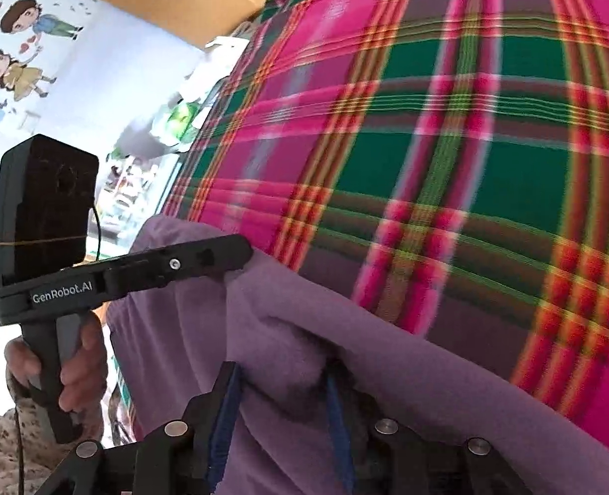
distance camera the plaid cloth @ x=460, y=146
11.0 centimeters
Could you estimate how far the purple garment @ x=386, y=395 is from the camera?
9.1 centimeters
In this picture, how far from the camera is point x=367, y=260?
12.4 centimeters
